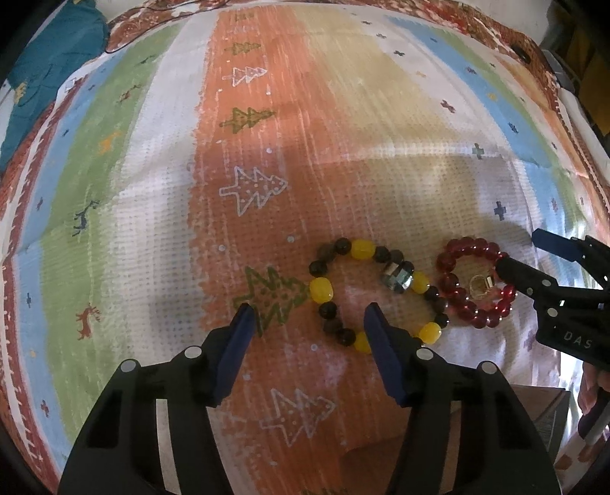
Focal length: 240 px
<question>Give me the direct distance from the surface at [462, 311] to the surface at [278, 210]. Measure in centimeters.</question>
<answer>13.5 cm or so.</answer>
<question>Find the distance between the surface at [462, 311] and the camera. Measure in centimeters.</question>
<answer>Estimated at 12.6 cm.</answer>
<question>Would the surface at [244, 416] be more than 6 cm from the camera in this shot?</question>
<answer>Yes</answer>
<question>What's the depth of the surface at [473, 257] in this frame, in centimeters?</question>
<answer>Looks like 13.8 cm.</answer>
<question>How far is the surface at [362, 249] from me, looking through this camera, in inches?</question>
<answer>It's roughly 5.1 in from the lens.</answer>
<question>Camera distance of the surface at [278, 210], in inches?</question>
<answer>Roughly 5.4 in from the viewpoint.</answer>
